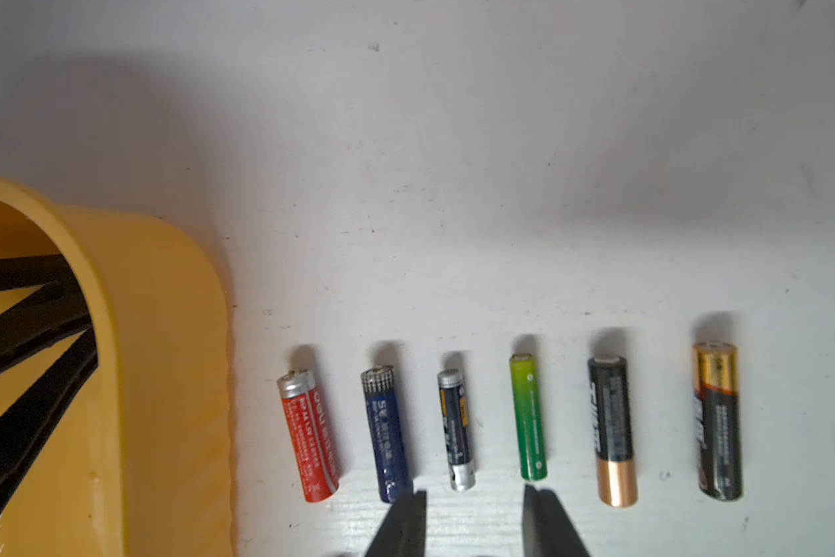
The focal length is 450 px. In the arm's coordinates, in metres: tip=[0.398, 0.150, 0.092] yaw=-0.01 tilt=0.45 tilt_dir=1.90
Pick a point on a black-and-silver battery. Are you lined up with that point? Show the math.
Black-and-silver battery: pixel (452, 399)
Spot straight below the gripper: (501, 392)
Gap right in the picture ≈ -0.018 m
Gap up in the picture ≈ -0.001 m
Picture right, in the arm's axes = (cos(yaw), sin(yaw)) = (cos(-0.01), sin(-0.01)) = (1.000, -0.010)
Picture up, in the arm's axes = (-sin(yaw), cos(yaw)) = (0.010, 1.000)
Move = gap right * picture right + gap up * picture up = -0.018 * (1.000, -0.010) + (-0.001) * (0.010, 1.000) = (-0.018, -0.001) m
Target = tip + move = (0.398, 0.150) + (-0.018, -0.001) = (0.380, 0.149) m
Length of the move = sqrt((-0.018)^2 + (-0.001)^2) = 0.018 m
Lined up (within 0.02 m)? 0.018 < 0.02, so yes
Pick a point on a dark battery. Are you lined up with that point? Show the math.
Dark battery: pixel (717, 426)
Spot straight below the gripper: (501, 392)
Gap right in the picture ≈ 0.074 m
Gap up in the picture ≈ -0.003 m
Picture right, in the arm's axes = (cos(yaw), sin(yaw)) = (cos(-0.01), sin(-0.01)) = (1.000, -0.010)
Picture up, in the arm's axes = (-sin(yaw), cos(yaw)) = (0.010, 1.000)
Move = gap right * picture right + gap up * picture up = 0.074 * (1.000, -0.010) + (-0.003) * (0.010, 1.000) = (0.074, -0.004) m
Target = tip + move = (0.398, 0.150) + (0.074, -0.004) = (0.472, 0.146) m
Length of the move = sqrt(0.074^2 + (-0.004)^2) = 0.074 m
Lined up (within 0.02 m)? 0.074 >= 0.02, so no
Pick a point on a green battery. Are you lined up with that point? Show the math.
Green battery: pixel (532, 454)
Spot straight below the gripper: (501, 392)
Gap right in the picture ≈ 0.012 m
Gap up in the picture ≈ -0.018 m
Picture right, in the arm's axes = (cos(yaw), sin(yaw)) = (cos(-0.01), sin(-0.01)) = (1.000, -0.010)
Picture up, in the arm's axes = (-sin(yaw), cos(yaw)) = (0.010, 1.000)
Move = gap right * picture right + gap up * picture up = 0.012 * (1.000, -0.010) + (-0.018) * (0.010, 1.000) = (0.012, -0.018) m
Target = tip + move = (0.398, 0.150) + (0.012, -0.018) = (0.410, 0.132) m
Length of the move = sqrt(0.012^2 + (-0.018)^2) = 0.022 m
Lined up (within 0.02 m)? 0.022 >= 0.02, so no
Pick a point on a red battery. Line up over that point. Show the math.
Red battery: pixel (303, 401)
Spot straight below the gripper: (501, 392)
Gap right in the picture ≈ -0.077 m
Gap up in the picture ≈ -0.005 m
Picture right, in the arm's axes = (cos(yaw), sin(yaw)) = (cos(-0.01), sin(-0.01)) = (1.000, -0.010)
Picture up, in the arm's axes = (-sin(yaw), cos(yaw)) = (0.010, 1.000)
Move = gap right * picture right + gap up * picture up = -0.077 * (1.000, -0.010) + (-0.005) * (0.010, 1.000) = (-0.077, -0.004) m
Target = tip + move = (0.398, 0.150) + (-0.077, -0.004) = (0.321, 0.146) m
Length of the move = sqrt((-0.077)^2 + (-0.004)^2) = 0.077 m
Already lined up (within 0.02 m)? 0.077 >= 0.02, so no
